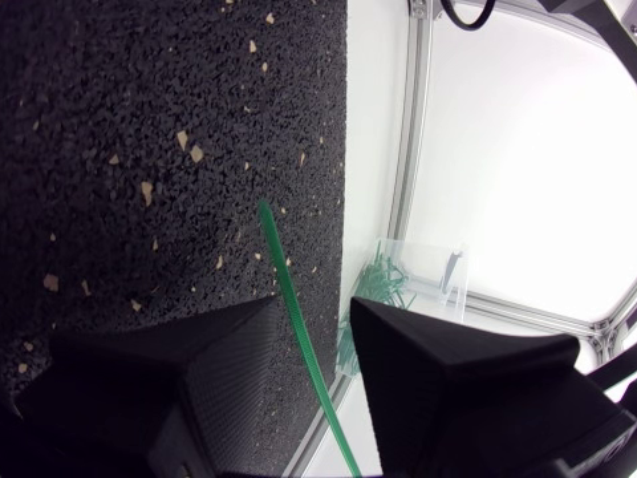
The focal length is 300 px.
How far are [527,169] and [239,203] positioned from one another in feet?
1.98

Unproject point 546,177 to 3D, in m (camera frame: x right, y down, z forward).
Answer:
(0.469, -0.120, 0.482)

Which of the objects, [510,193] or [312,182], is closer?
[312,182]

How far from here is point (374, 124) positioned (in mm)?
340

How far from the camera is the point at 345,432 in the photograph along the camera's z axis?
53.9 centimetres

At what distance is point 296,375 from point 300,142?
0.22m

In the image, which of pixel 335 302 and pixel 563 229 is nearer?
pixel 335 302

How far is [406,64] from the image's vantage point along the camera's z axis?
450 mm

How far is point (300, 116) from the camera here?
150 millimetres

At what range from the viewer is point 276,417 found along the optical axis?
258 millimetres

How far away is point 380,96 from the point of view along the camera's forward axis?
0.33 metres

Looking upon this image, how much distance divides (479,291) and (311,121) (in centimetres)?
76.3

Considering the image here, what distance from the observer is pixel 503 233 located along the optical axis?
60.8 centimetres

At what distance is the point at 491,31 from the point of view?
14.63 inches

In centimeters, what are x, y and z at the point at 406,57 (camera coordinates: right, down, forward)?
(15.4, -31.3, 44.0)

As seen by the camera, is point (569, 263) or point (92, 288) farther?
point (569, 263)

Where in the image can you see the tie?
(288, 299)

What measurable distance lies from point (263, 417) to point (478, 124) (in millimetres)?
584

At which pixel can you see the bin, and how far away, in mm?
(417, 276), 482 mm
